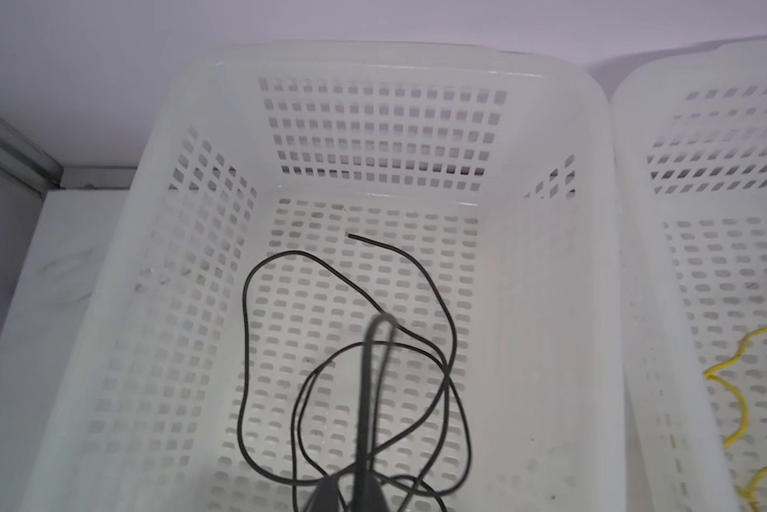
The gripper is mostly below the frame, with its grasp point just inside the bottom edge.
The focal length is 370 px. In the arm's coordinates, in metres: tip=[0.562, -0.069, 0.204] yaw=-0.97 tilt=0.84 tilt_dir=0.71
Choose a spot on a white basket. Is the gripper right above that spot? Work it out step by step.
White basket: pixel (752, 230)
Going straight down, the gripper lands at: (376, 464)
Gap right in the picture ≈ 0.280 m
Gap up in the picture ≈ 0.148 m
Picture right, in the arm's axes = (cos(yaw), sin(yaw)) = (cos(-0.97), sin(-0.97)) = (0.565, -0.825)
Picture up, in the arm's axes = (-sin(yaw), cos(yaw)) = (0.825, 0.565)
Move = gap right × picture right + gap up × picture up = 0.280 × (0.565, -0.825) + 0.148 × (0.825, 0.565) = (0.280, -0.147) m
Goal = tip + move = (0.562, -0.069) + (0.280, -0.147) = (0.842, -0.216) m
Length of the move = √(0.280² + (-0.147)²) = 0.316 m
Lined up (within 0.02 m)? 0.316 ≥ 0.02, so no
